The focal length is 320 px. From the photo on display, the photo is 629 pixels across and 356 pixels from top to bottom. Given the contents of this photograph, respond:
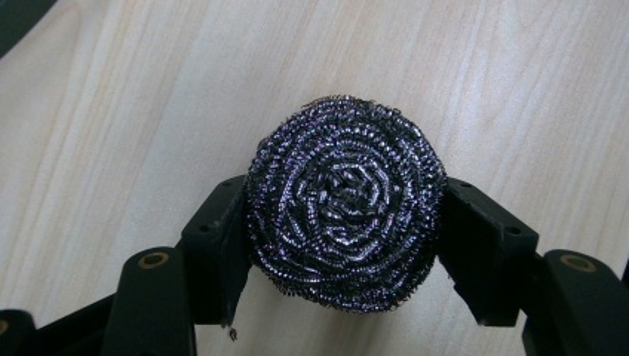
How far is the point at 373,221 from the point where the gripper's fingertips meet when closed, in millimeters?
31

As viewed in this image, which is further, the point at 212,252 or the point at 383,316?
the point at 383,316

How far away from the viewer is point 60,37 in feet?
0.41

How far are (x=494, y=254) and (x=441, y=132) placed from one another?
0.216 ft

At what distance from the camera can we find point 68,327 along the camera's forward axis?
0.06 m

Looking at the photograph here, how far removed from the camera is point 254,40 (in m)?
0.13

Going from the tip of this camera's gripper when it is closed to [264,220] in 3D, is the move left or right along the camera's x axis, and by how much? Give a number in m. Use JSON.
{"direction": "left", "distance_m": 0.023}

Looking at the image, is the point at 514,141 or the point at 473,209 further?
the point at 514,141

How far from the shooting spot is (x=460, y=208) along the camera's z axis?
0.274 feet

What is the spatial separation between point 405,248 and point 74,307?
0.414ft

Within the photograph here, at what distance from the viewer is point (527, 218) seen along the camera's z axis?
0.408ft

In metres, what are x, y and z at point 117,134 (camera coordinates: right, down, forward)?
(-0.076, -0.017, 0.124)

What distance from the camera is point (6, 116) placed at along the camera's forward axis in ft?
0.41

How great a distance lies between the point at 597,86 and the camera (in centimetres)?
12.6

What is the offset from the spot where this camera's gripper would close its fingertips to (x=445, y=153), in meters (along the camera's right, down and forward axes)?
(0.041, -0.017, 0.012)

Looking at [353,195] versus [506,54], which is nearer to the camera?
[353,195]

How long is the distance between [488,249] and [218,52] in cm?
11.4

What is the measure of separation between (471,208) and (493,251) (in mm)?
12

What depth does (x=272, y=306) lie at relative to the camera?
12.3cm

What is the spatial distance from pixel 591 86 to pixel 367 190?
11.2cm

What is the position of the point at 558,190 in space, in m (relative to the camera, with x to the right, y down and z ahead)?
(0.095, 0.005, 0.125)

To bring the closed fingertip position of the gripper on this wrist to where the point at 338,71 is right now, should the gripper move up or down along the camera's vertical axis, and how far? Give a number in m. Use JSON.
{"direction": "up", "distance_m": 0.049}

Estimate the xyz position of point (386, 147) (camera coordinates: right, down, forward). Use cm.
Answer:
(1.9, -0.8, 8.3)

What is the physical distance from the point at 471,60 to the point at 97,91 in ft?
0.48

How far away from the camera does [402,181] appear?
84 mm
